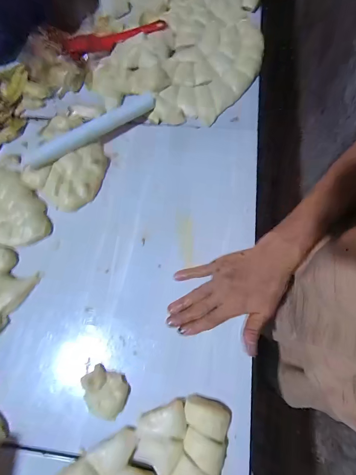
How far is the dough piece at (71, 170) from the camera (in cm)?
42.4
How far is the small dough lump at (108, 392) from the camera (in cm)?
32.0
